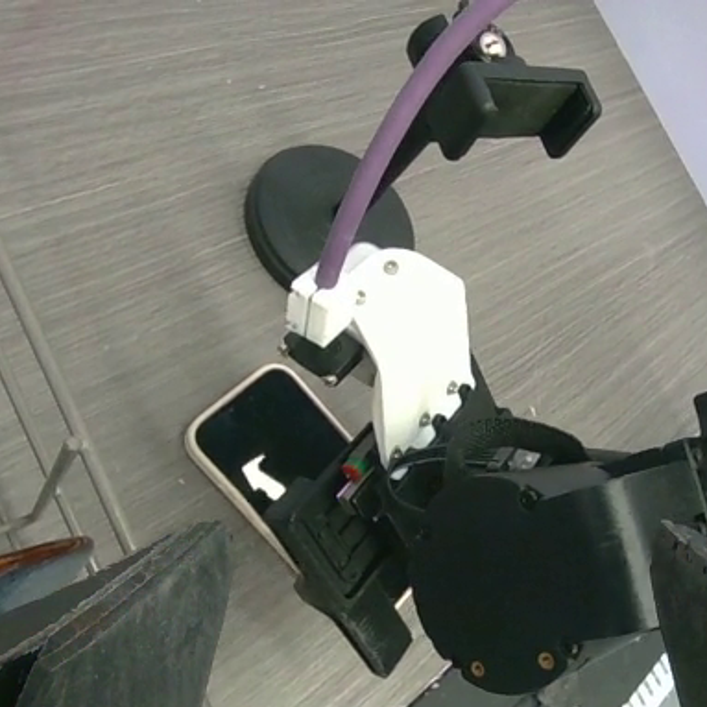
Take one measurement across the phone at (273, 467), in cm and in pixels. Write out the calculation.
Physical span ~ 7.5 cm
Opposite edges: (234, 504), (331, 415)
Span in pixels = sqrt((331 - 234)**2 + (504 - 415)**2) = 132 px
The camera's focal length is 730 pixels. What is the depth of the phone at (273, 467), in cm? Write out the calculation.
Distance from the camera = focal length * physical span / span in pixels = 730 * 7.5 / 132 = 41.5 cm
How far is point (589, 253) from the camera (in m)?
0.603
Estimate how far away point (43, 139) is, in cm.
37.6
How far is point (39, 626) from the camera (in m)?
0.089
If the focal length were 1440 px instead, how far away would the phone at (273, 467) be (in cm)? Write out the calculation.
Distance from the camera = focal length * physical span / span in pixels = 1440 * 7.5 / 132 = 81.8 cm
